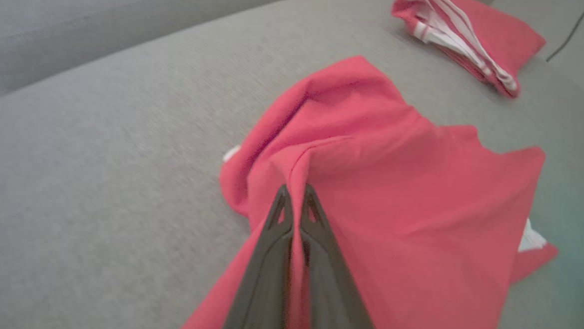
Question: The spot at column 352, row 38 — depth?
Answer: 11.3 inches

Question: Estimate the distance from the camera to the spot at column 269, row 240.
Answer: 2.9 inches

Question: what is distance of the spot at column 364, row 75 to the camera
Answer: 6.1 inches

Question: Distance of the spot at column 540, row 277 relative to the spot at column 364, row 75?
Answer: 8.2 inches

